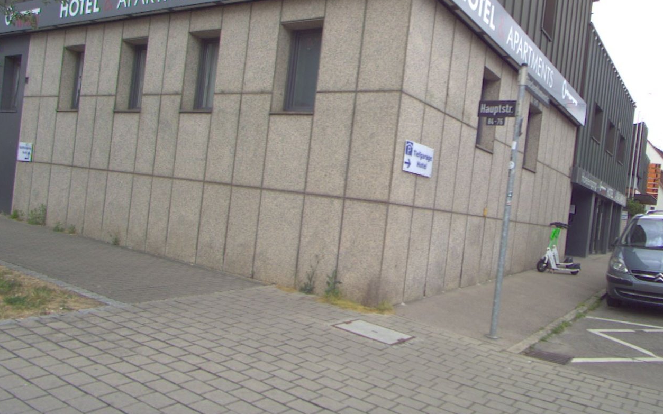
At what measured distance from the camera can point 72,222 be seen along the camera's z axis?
1145cm

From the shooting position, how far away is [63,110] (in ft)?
40.0

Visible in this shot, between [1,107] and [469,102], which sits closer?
[469,102]

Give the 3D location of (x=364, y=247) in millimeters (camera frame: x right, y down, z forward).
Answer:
(461, 525, 6962)

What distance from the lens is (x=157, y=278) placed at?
7.67 m

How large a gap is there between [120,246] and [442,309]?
6.36 meters

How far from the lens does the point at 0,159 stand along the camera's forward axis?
1366 cm

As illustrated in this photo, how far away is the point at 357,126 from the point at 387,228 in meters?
1.42

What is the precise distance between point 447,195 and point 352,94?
7.09 feet

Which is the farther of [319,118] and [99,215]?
[99,215]

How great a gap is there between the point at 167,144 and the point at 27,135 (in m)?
5.06

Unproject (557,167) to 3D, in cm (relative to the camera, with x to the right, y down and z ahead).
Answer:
(586, -99, 1294)

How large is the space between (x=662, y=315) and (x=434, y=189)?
4.73 meters

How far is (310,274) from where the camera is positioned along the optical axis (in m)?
7.47

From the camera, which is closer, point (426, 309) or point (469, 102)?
point (426, 309)

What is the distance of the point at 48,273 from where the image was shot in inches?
293

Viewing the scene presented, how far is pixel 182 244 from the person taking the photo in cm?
923

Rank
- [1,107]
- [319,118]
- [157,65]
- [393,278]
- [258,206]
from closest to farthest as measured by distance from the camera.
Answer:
1. [393,278]
2. [319,118]
3. [258,206]
4. [157,65]
5. [1,107]

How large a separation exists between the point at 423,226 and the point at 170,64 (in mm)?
5494

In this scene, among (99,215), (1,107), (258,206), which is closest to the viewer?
(258,206)

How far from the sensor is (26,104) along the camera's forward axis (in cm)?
1297

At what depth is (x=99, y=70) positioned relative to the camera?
36.7 feet

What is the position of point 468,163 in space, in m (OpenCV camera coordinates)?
(2.28, -0.70, 8.51)
